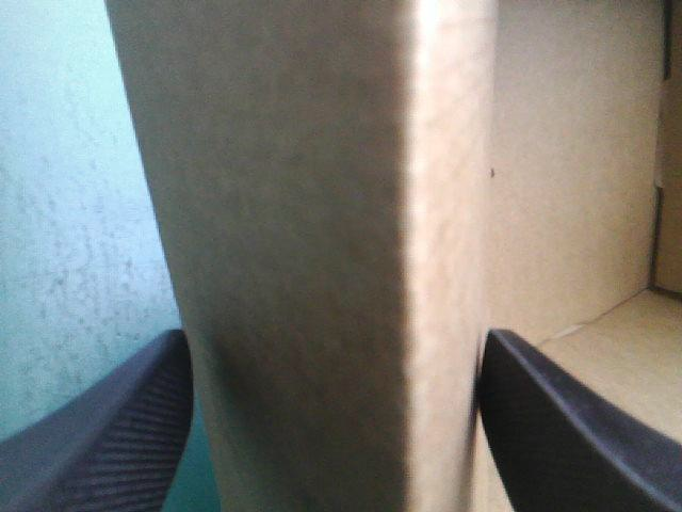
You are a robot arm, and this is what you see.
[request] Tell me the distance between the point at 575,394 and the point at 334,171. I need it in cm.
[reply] 5.6 cm
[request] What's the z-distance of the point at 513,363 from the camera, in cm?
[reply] 10.2 cm
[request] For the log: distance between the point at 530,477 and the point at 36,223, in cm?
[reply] 32.0 cm
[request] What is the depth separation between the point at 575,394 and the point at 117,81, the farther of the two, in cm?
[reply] 29.6 cm
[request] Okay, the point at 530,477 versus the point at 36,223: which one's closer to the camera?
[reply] the point at 530,477
